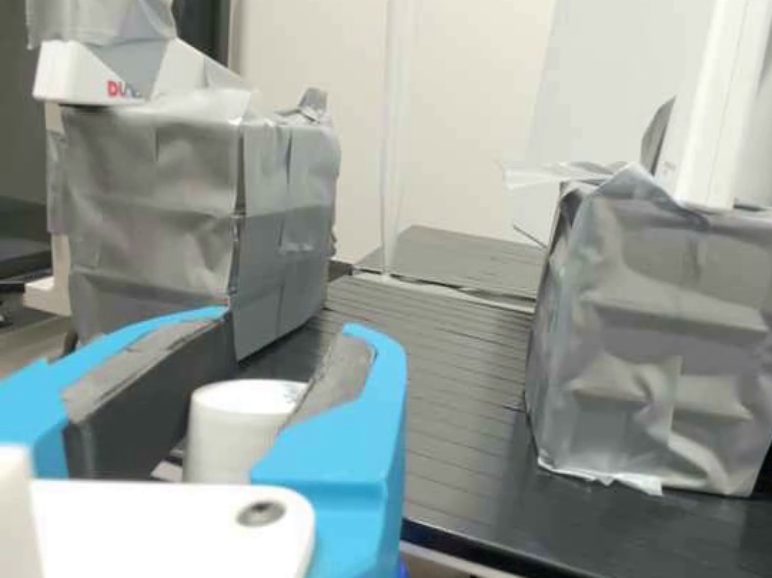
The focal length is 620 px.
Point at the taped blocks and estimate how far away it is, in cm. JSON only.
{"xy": [672, 343], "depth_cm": 23.6}
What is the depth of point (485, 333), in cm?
39.4
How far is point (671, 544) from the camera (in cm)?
21.4
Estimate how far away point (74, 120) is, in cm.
27.4
